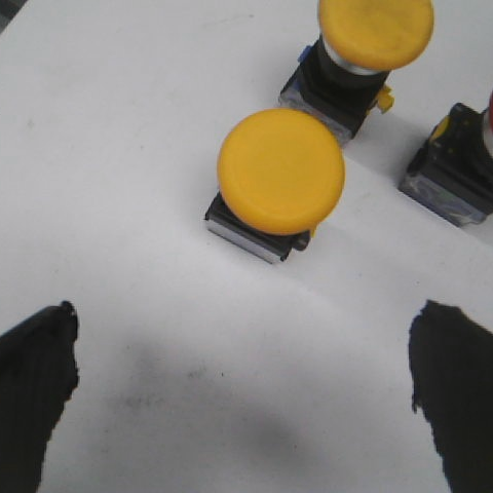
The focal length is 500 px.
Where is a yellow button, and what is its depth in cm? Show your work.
Pixel: (280, 159)
Endpoints: (218, 171), (344, 171)
Size in the image = 344 - 218 = 126 px
Actual size ≈ 3.7 cm
Distance from the camera = focal length · actual size / size in the image = 500 · 3.7 / 126 = 14.7 cm
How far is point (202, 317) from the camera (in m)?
0.209
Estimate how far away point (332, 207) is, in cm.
14.8
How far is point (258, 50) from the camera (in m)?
0.238
